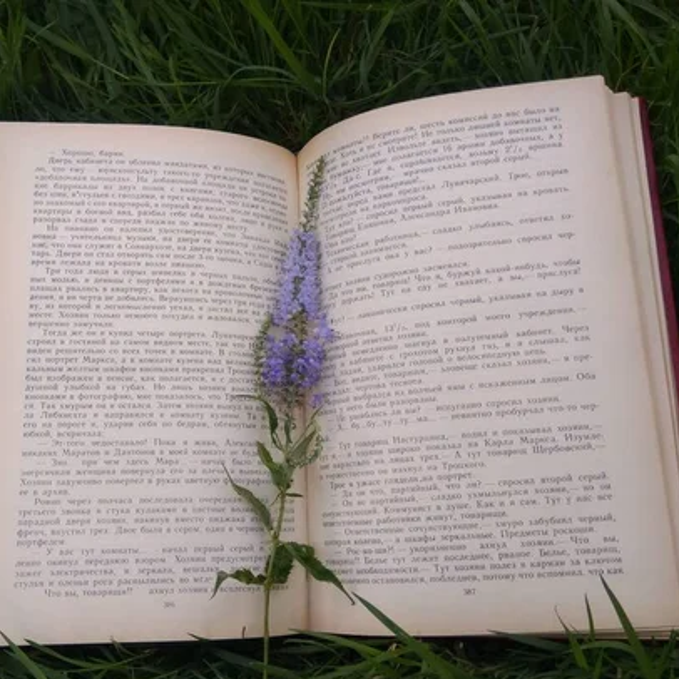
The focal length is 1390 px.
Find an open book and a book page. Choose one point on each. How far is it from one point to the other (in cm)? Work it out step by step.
Open book: at (415, 380), depth ≈ 50.1 cm
Book page: at (490, 375), depth ≈ 49.6 cm
Difference across the image ≈ 2.6 cm
Depth difference = 50.1 − 49.6 = 0.5 cm
Straight-line distance = √(difference across the image² + depth difference²) = √(2.6² + 0.5²) = 2.6 cm
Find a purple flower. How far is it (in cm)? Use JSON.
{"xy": [296, 323], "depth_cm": 52.0}
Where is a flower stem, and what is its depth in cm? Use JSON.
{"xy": [270, 582], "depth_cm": 48.5}
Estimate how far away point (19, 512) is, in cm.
49.7
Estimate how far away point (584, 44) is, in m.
0.55
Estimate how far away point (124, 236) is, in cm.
52.1
